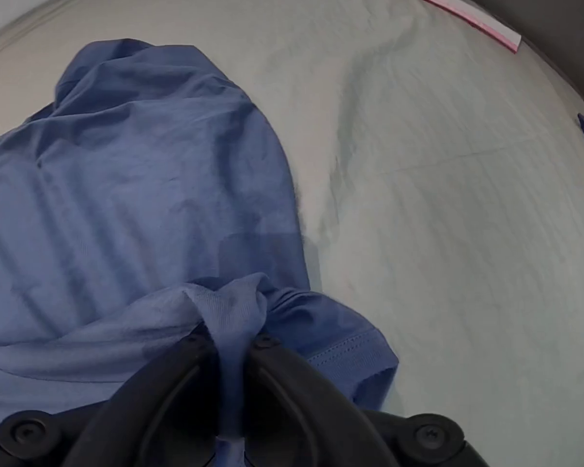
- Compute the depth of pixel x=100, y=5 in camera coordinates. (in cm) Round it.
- 36 cm
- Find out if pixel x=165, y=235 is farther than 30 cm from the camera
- no
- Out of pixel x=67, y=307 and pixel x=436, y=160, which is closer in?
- pixel x=67, y=307
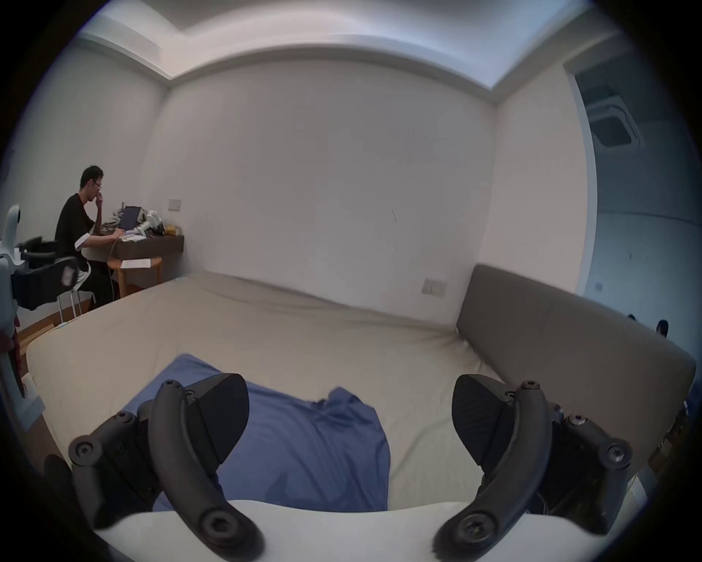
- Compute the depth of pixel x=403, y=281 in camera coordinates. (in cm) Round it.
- 139 cm
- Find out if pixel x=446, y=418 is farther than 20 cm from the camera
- yes
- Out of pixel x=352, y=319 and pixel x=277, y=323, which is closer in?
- pixel x=277, y=323
